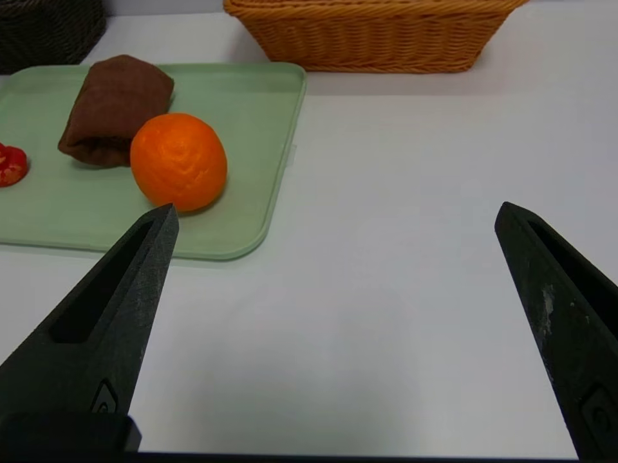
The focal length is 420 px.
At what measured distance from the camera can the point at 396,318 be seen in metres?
0.280

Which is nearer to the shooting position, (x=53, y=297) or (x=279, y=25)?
(x=53, y=297)

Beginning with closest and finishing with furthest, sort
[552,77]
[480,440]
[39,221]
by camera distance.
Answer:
[480,440] → [39,221] → [552,77]

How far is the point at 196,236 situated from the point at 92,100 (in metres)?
0.163

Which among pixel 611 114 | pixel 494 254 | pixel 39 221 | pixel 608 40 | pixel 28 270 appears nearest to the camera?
pixel 494 254

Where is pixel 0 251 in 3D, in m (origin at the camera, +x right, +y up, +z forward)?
(-0.262, -0.017, 0.345)

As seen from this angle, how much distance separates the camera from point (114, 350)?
77 mm

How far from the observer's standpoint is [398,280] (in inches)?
11.74

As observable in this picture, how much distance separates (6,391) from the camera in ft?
0.202

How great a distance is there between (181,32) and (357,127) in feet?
1.077

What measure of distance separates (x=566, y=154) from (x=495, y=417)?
24.1cm

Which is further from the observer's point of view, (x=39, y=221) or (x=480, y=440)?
(x=39, y=221)

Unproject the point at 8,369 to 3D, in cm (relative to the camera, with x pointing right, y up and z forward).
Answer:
(-4.8, -2.2, 6.5)

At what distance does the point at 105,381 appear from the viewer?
2.88 inches

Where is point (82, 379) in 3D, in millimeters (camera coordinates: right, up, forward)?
(-36, -24, 65)

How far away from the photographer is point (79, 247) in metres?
0.339

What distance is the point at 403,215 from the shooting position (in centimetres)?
33.4

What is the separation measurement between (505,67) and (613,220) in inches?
8.47

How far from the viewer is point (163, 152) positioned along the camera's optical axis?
11.86 inches

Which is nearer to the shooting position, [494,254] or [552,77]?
[494,254]

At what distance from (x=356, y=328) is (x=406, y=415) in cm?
6.1

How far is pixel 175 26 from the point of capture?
589mm

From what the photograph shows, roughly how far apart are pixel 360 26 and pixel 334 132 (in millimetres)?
106
